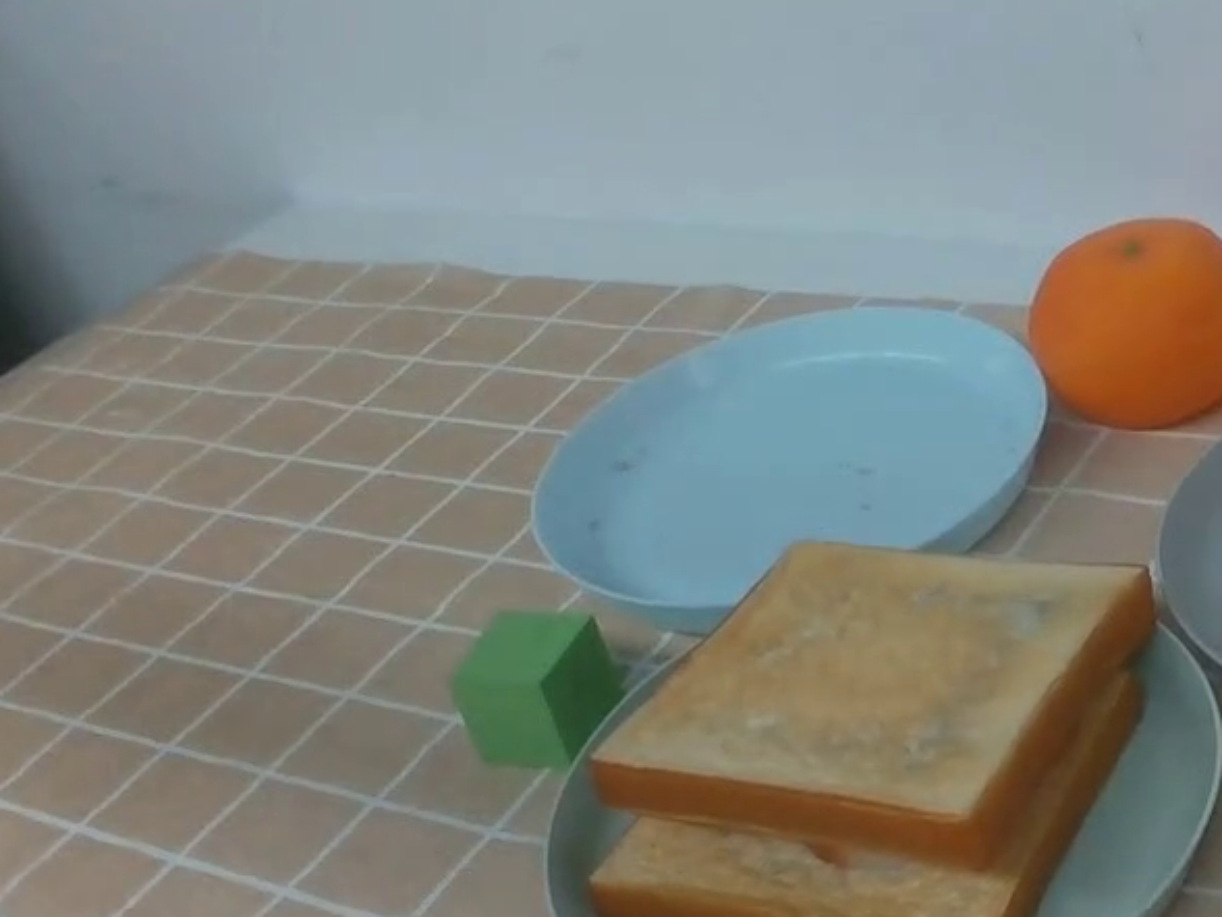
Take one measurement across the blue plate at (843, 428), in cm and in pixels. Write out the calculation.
Actual span ≈ 18.5 cm
Edge pixels: (538, 539), (1041, 382)
Span in pixels = √((1041 - 538)² + (539 - 382)²) = 527 px
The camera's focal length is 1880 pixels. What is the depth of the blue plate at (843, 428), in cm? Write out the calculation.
Distance = focal length × actual span / span in pixels = 1880 × 18.5 / 527 = 66.0 cm
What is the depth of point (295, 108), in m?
0.969
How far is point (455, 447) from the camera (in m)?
0.764
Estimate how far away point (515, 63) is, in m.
0.869
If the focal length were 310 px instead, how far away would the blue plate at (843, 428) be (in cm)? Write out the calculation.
Distance = focal length × actual span / span in pixels = 310 × 18.5 / 527 = 10.9 cm
